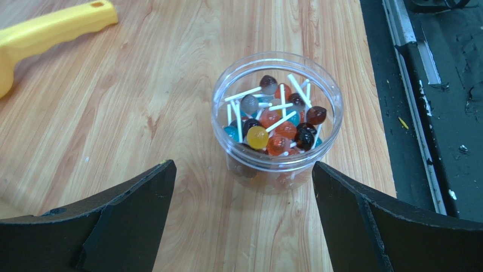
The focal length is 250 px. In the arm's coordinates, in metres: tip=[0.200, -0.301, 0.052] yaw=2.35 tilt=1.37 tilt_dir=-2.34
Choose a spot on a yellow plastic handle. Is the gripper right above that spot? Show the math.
Yellow plastic handle: pixel (31, 37)
Spot straight below the gripper: (244, 171)
Offset right in the image ~ -0.202 m
Offset up in the image ~ 0.134 m
Image right, in the arm's axes = (cos(yaw), sin(yaw)) = (cos(2.35), sin(2.35)) = (-0.703, 0.711)
Image up, in the arm's axes = (-sin(yaw), cos(yaw)) = (-0.711, -0.703)
Move = offset right * image right + offset up * image up = -0.202 * (-0.703, 0.711) + 0.134 * (-0.711, -0.703) = (0.047, -0.238) m
Goal = tip + move = (0.200, -0.301) + (0.047, -0.238) = (0.247, -0.539) m
Length of the move = sqrt(0.047**2 + (-0.238)**2) = 0.243 m
Lined up (within 0.02 m)? 0.243 >= 0.02, so no
